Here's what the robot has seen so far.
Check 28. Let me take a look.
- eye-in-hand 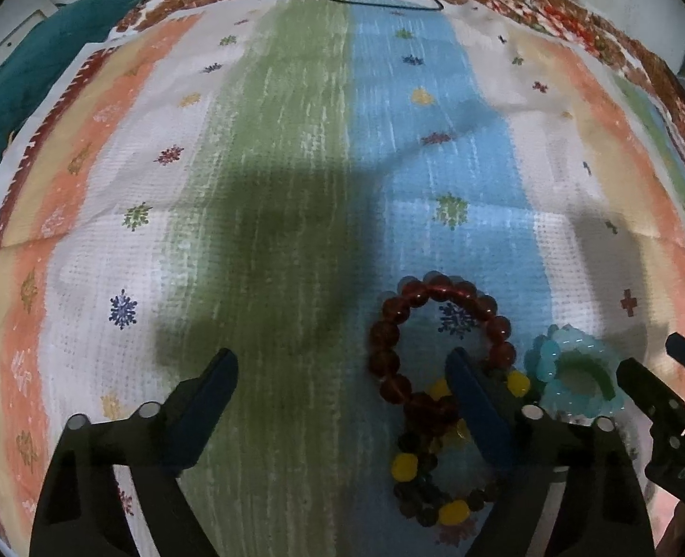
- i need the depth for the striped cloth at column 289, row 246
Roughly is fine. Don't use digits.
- Six inches.
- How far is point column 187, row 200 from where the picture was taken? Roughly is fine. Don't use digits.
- Six inches.
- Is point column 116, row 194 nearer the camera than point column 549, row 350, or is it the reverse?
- Point column 549, row 350.
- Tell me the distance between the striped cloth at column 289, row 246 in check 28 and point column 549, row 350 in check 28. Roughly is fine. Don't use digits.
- Six inches.
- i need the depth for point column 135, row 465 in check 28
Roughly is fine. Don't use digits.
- Two inches.
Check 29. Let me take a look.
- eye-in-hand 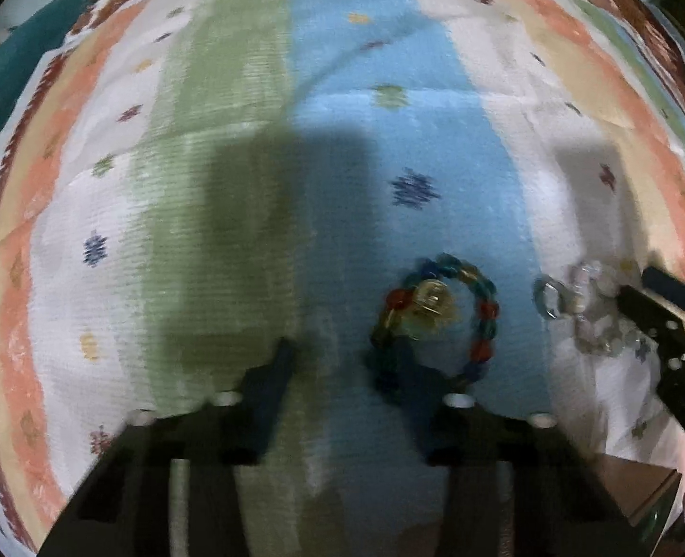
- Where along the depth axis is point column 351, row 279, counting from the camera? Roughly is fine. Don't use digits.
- Five inches.
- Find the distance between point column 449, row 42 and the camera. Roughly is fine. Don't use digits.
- Six inches.
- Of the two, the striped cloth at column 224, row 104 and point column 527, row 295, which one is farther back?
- The striped cloth at column 224, row 104.
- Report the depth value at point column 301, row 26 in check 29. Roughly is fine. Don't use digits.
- Six inches.
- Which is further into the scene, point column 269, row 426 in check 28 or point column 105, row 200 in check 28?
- Point column 105, row 200 in check 28.
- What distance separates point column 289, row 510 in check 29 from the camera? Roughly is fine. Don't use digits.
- Four inches.
